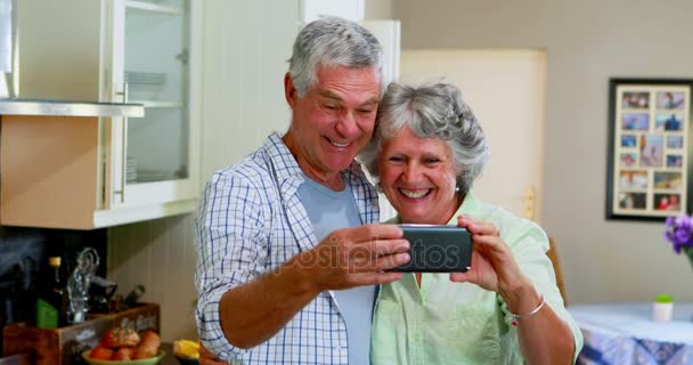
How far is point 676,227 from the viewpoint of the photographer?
171 inches

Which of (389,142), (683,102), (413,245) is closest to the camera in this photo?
(413,245)

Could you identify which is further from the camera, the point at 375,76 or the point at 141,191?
the point at 141,191

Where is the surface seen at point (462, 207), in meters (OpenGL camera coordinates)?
(0.21, -0.04, -1.77)

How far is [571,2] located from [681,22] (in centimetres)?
61

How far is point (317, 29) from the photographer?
1567mm

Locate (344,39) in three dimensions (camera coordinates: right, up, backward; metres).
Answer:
(0.00, 0.23, -1.56)

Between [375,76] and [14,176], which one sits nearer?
[375,76]

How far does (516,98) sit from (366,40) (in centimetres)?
427

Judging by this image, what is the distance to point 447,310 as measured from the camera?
1.68 meters

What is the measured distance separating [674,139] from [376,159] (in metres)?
4.29

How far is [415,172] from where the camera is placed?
1682 millimetres

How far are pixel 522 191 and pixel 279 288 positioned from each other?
4.59 metres

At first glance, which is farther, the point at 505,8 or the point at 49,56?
the point at 505,8

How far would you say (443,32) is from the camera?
5.73m

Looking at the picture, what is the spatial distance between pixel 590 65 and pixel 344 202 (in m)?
4.12

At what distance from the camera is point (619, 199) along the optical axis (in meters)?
5.64

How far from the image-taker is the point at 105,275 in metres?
3.36

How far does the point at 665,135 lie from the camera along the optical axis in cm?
563

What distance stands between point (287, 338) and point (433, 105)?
47 cm

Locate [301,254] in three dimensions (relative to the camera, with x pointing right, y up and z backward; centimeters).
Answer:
(-6, -10, -132)

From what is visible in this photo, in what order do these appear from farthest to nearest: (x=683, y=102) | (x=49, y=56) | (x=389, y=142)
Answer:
1. (x=683, y=102)
2. (x=49, y=56)
3. (x=389, y=142)

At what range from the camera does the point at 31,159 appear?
2762 millimetres
